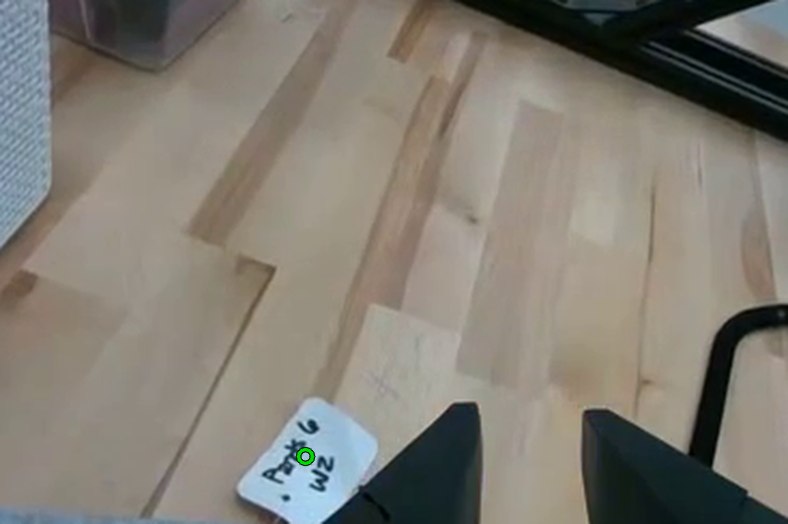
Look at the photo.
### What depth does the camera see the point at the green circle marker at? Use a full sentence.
The point at the green circle marker lies at roughly 26.8 cm from the camera.

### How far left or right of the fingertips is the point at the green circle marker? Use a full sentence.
The off-center distance of the point at the green circle marker from the gripper centerline is 7.4 cm left.

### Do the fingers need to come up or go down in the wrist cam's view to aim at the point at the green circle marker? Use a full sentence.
Aiming the end effector at the point at the green circle marker requires, in the camera image, a move down.

